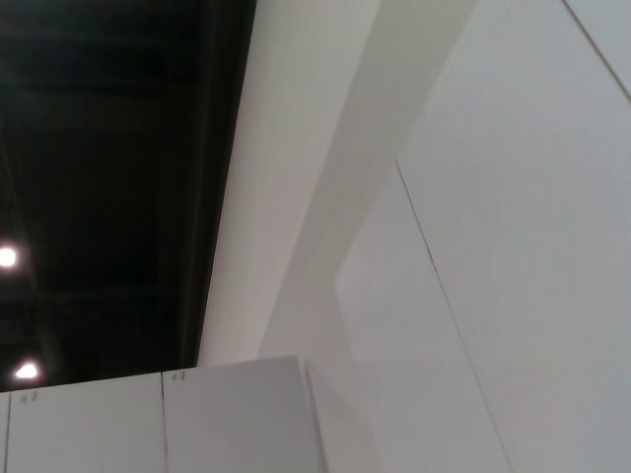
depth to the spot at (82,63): 2.43m
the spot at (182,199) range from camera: 3.02m
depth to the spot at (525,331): 0.63m
